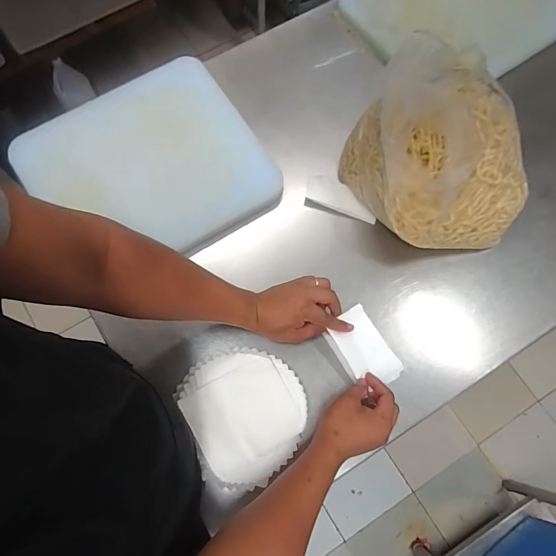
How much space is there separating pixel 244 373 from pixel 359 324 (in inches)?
7.82

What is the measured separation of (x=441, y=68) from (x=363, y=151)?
153 millimetres

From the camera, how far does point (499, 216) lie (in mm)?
638

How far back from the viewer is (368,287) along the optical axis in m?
0.662

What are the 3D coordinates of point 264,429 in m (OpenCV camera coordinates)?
(-0.019, 0.221, 0.522)

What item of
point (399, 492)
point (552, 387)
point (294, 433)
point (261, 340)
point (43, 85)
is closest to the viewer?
point (294, 433)

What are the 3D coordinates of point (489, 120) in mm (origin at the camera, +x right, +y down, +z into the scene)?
(333, -240, 630)

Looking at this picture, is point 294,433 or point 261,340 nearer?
point 294,433

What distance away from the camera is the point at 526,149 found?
0.739 meters

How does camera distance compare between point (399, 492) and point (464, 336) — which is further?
point (399, 492)

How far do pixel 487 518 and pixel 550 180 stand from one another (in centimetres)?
115.7

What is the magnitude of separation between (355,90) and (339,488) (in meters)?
1.223

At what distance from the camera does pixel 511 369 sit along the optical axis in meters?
1.357

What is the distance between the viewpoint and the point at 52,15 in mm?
1262

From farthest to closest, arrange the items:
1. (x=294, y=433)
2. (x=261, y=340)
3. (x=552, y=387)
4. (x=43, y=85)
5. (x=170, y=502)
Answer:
(x=43, y=85), (x=552, y=387), (x=261, y=340), (x=294, y=433), (x=170, y=502)

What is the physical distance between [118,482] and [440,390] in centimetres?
50.5

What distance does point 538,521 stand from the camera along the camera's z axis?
1059mm

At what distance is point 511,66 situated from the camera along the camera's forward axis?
82.2 centimetres

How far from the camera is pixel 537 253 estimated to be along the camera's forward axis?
67.7 centimetres

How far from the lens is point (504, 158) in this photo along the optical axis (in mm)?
633

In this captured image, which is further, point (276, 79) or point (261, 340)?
point (276, 79)

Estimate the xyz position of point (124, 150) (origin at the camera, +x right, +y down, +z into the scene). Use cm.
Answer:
(-28.4, -22.9, 73.8)

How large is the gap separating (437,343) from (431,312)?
5.5 cm
